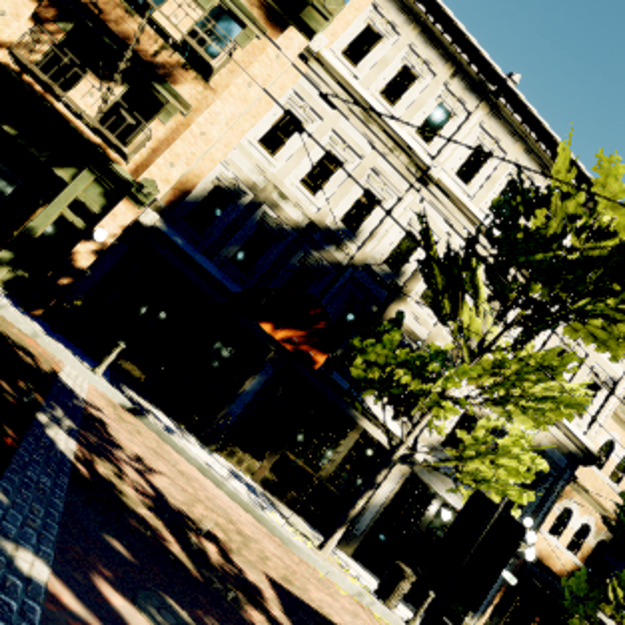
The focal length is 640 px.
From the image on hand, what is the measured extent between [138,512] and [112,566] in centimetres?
210

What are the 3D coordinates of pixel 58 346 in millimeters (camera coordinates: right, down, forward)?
(-5345, 670, 14295)

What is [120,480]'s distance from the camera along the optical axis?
8614 millimetres

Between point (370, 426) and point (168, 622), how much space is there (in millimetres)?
13665

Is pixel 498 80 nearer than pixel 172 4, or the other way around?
pixel 172 4

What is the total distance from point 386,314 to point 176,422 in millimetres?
6575

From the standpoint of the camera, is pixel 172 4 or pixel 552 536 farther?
pixel 552 536

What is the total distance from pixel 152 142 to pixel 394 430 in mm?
10434

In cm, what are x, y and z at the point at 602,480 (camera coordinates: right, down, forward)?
(1009, 577, 2173)

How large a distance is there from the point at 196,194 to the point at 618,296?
35.9 feet

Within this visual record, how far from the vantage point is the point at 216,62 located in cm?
1552

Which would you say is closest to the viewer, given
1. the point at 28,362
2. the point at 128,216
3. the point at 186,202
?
the point at 28,362

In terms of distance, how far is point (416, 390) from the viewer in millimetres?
14159

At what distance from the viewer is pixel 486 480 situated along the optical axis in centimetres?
1464

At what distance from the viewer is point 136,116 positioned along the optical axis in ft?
49.4

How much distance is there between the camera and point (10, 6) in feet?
49.9

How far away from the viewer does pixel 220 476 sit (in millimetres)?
14394

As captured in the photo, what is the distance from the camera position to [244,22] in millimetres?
16865

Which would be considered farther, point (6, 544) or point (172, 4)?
point (172, 4)

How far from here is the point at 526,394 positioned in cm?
1489

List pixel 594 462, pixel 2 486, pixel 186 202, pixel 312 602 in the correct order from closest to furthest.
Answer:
pixel 2 486, pixel 312 602, pixel 186 202, pixel 594 462

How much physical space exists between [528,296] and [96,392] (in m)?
9.48

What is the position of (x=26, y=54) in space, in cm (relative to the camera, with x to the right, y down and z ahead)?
(-675, -620, 1558)
